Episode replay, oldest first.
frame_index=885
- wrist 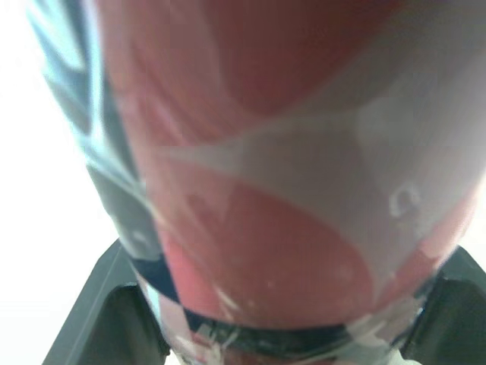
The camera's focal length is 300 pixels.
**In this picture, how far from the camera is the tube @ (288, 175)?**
I'd estimate 4.3 centimetres.

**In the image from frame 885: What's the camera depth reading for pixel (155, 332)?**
That's 7.1 centimetres.

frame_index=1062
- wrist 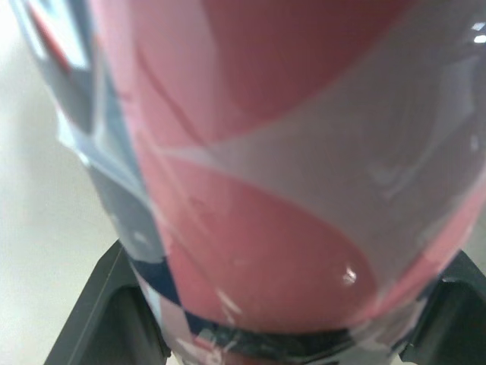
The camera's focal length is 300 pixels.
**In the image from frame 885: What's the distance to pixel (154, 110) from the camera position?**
The depth is 4.1 centimetres.

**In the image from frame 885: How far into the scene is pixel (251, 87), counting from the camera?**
About 3.7 centimetres.

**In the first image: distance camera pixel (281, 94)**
Around 3.8 centimetres.

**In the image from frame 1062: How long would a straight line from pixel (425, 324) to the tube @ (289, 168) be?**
About 5.6 centimetres apart.

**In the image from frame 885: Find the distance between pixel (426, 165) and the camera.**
It's 5.0 centimetres away.

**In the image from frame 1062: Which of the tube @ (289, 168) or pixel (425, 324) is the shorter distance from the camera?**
That would be the tube @ (289, 168).

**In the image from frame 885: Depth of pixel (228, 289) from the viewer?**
That's 5.5 centimetres.

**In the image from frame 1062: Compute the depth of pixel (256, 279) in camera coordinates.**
It's roughly 5.3 centimetres from the lens.

